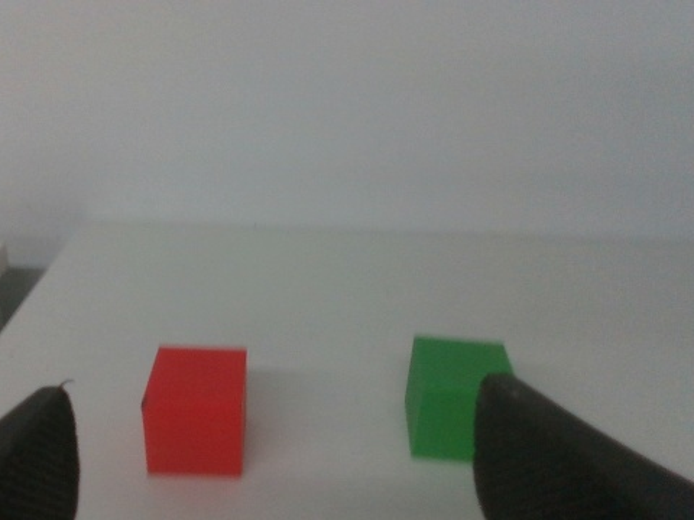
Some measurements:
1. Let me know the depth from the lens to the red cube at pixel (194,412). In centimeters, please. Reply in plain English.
The red cube at pixel (194,412) appears at a camera distance of 34.6 cm.
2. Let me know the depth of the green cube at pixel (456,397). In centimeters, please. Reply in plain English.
The green cube at pixel (456,397) appears at a camera distance of 36.5 cm.
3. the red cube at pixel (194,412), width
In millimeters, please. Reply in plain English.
For the red cube at pixel (194,412), the width is 54 mm.
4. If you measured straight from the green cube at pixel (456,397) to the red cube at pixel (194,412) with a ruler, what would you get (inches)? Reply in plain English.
The actual distance between the green cube at pixel (456,397) and the red cube at pixel (194,412) is close to 5.7 in.
